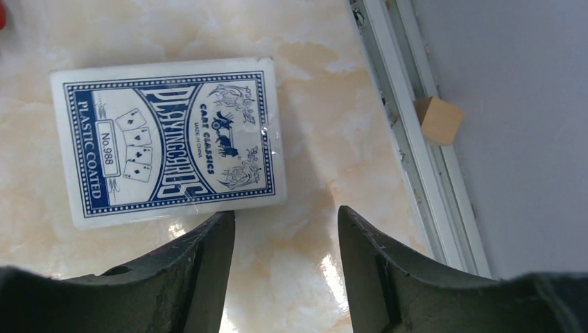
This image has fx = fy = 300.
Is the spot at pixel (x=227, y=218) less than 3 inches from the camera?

No

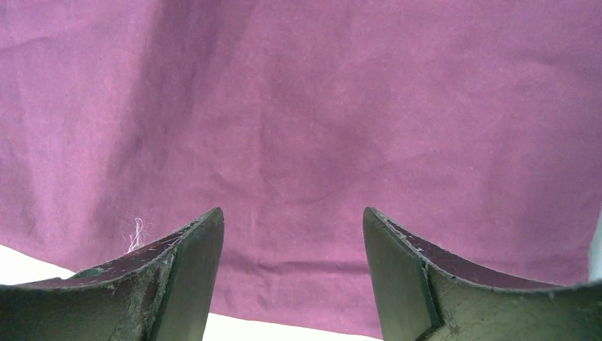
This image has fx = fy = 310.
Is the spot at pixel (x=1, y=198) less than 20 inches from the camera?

Yes

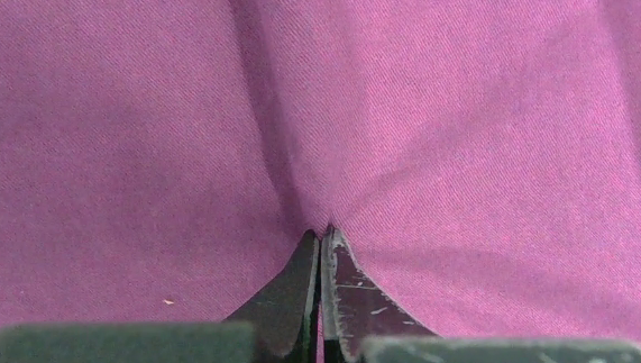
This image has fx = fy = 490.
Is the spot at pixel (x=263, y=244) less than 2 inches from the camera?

No

